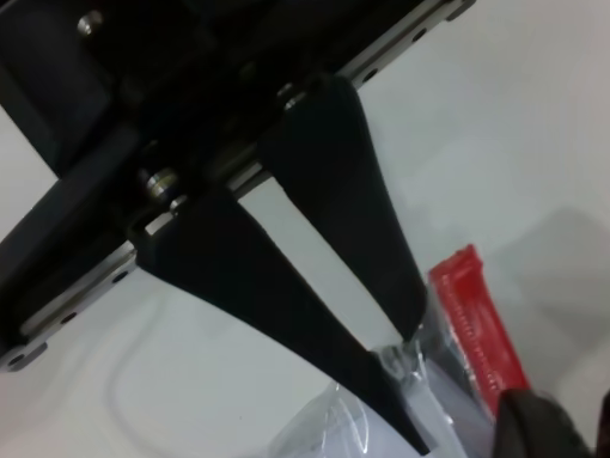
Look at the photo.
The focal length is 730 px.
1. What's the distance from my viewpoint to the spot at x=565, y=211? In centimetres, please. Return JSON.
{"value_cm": 27}
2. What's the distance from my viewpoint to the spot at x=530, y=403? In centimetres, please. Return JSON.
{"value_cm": 12}
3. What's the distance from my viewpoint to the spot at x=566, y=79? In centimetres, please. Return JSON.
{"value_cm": 30}
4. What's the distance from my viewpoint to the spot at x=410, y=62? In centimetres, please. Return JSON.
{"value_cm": 36}
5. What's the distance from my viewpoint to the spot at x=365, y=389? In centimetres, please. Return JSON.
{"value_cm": 17}
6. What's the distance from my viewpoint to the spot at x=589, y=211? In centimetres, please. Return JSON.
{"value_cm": 27}
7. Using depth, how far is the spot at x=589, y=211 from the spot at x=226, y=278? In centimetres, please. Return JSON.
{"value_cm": 17}
